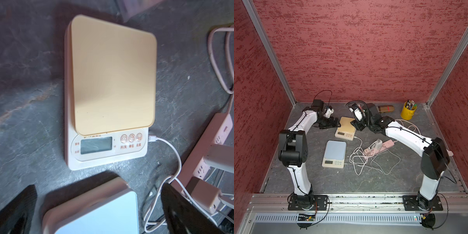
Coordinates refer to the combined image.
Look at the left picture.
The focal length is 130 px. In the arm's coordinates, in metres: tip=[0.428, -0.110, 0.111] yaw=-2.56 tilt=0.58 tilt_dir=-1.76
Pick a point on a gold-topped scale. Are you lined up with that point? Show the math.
Gold-topped scale: pixel (110, 81)
Going straight down, the gripper lands at: (72, 155)
Gap right in the picture: about 0.045 m
Gap up in the picture: about 0.087 m
Picture right, in the arm's axes = (cos(yaw), sin(yaw)) = (cos(-2.56), sin(-2.56)) = (-0.836, -0.549)
Picture up, in the arm's axes = (-sin(yaw), cos(yaw)) = (0.549, -0.836)
Move = gap right * picture right + gap up * picture up = 0.045 * (-0.836, -0.549) + 0.087 * (0.549, -0.836) = (0.010, -0.097) m
Goal = tip + move = (0.428, -0.110) + (0.010, -0.097) = (0.438, -0.207) m
Length of the move = sqrt(0.010^2 + (-0.097)^2) = 0.098 m
Lined up (within 0.02 m)? 0.098 >= 0.02, so no
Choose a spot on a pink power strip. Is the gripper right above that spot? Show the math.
Pink power strip: pixel (202, 147)
Going straight down, the gripper lands at: (72, 155)
Gap right in the picture: about 0.297 m
Gap up in the picture: about -0.029 m, after correcting for the viewing angle (in raw pixels, the point is above the landing spot)
Picture right, in the arm's axes = (cos(yaw), sin(yaw)) = (cos(-2.56), sin(-2.56)) = (-0.836, -0.549)
Picture up, in the arm's axes = (-sin(yaw), cos(yaw)) = (0.549, -0.836)
Move = gap right * picture right + gap up * picture up = 0.297 * (-0.836, -0.549) + (-0.029) * (0.549, -0.836) = (-0.264, -0.139) m
Goal = tip + move = (0.428, -0.110) + (-0.264, -0.139) = (0.164, -0.249) m
Length of the move = sqrt((-0.264)^2 + (-0.139)^2) = 0.298 m
Lined up (within 0.02 m)? 0.298 >= 0.02, so no
